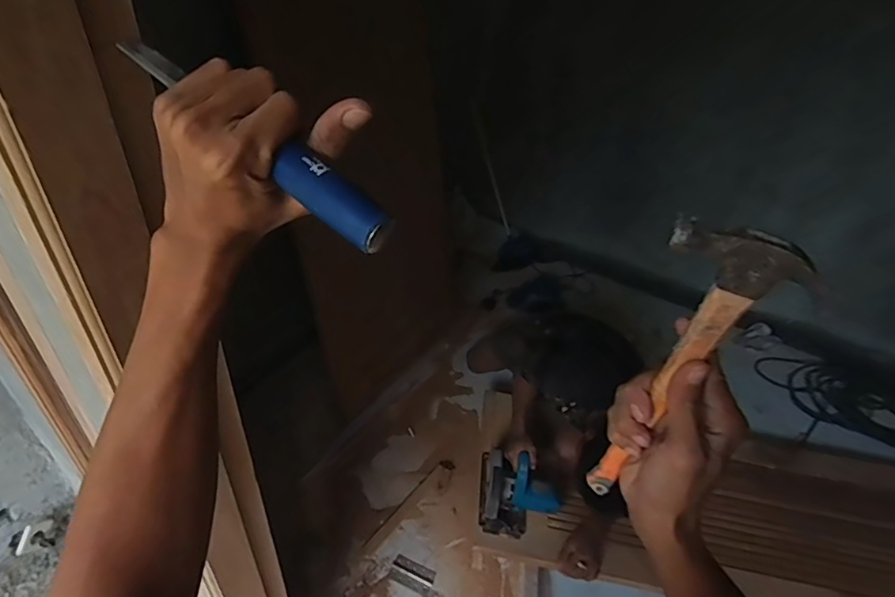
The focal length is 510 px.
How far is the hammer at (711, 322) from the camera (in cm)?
37.4
